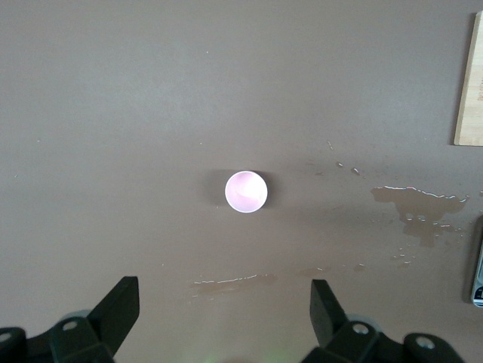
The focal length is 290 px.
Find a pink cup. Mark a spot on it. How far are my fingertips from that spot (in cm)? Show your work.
Where the fingertips would meet: at (225, 295), depth ≈ 16.4 cm
Pink cup: at (245, 189), depth ≈ 59.4 cm
Forward = object depth − fingertip depth = 59.4 − 16.4 = 43.0 cm
Right of the fingertips ≈ 1.4 cm
Down from the fingertips ≈ -5.3 cm
Distance = √(forward² + right² + down²) = √(43.0² + 1.4² + (-5.3)²) = 43.3 cm
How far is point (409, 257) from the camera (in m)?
0.628
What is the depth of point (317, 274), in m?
0.645
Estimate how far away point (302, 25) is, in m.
0.548
